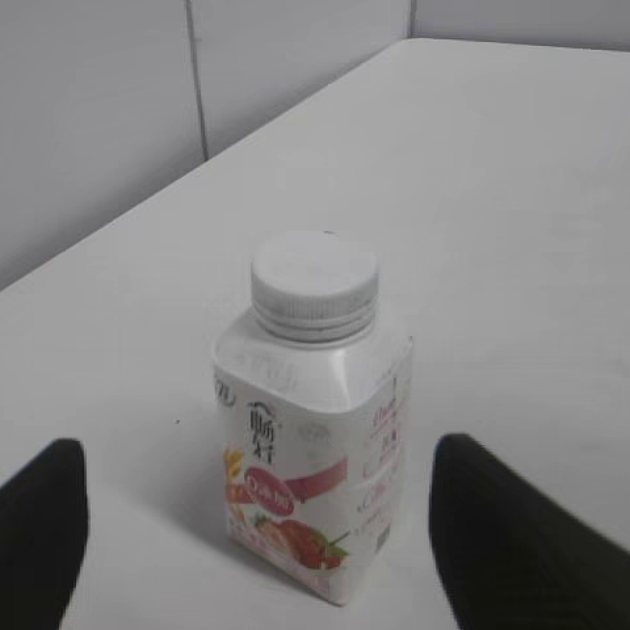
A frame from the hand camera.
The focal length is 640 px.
true width of the bottle seen at (316,461) (inches)	2.4
